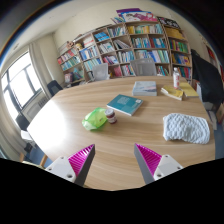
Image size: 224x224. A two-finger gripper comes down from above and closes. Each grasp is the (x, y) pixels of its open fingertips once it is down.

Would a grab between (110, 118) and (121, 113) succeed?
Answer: No

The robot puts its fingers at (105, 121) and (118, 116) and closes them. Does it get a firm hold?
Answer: No

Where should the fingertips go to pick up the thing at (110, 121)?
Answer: [[104, 117], [116, 112]]

